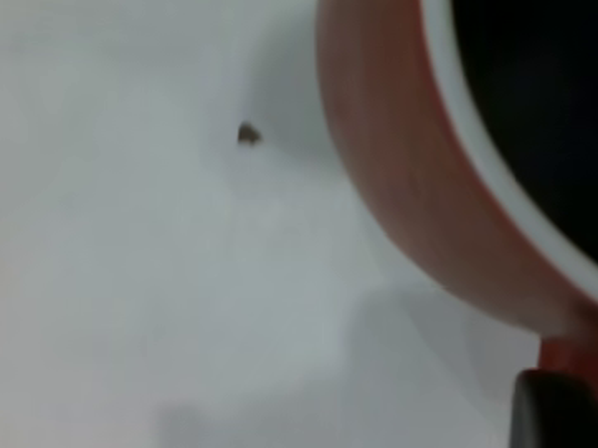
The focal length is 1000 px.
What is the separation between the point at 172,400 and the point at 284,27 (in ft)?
0.251

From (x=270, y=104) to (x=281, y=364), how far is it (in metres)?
0.051

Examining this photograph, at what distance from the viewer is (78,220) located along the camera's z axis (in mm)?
197

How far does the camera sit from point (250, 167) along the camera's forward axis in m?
0.198

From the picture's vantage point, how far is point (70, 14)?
0.637ft

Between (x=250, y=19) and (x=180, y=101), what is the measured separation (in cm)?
2.1

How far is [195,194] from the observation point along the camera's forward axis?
0.198 meters

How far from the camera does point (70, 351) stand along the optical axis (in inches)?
7.80

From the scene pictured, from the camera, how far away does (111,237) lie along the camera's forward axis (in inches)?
7.76

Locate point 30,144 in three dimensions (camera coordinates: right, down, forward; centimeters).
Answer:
(-5.2, -1.5, 19.5)

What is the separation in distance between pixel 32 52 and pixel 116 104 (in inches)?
0.75

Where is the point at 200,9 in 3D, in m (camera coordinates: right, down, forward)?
(-0.019, -0.042, 0.195)

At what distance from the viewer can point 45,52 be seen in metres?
0.194

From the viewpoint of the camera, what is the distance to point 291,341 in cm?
20.0

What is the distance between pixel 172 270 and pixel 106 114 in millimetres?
33

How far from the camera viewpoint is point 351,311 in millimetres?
200

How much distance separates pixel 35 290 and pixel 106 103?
39mm

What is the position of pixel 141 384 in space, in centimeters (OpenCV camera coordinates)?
(-3.1, 3.1, 19.9)
